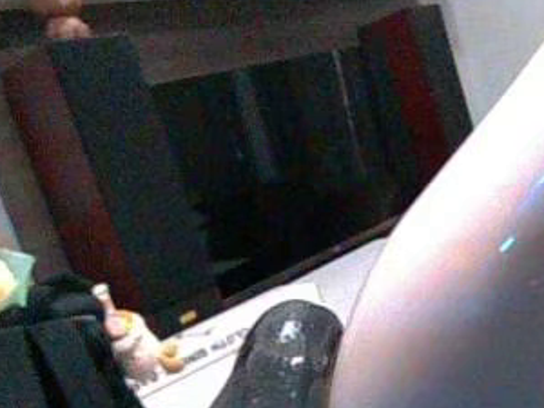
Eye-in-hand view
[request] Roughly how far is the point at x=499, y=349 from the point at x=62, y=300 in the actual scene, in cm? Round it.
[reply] 78 cm
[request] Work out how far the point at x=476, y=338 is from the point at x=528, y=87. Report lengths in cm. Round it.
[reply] 2 cm
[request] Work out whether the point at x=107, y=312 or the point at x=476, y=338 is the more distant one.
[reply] the point at x=107, y=312
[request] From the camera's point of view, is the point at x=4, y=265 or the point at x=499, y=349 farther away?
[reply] the point at x=4, y=265
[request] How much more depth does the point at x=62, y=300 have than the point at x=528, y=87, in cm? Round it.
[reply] 73 cm
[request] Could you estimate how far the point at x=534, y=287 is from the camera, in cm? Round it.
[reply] 6 cm
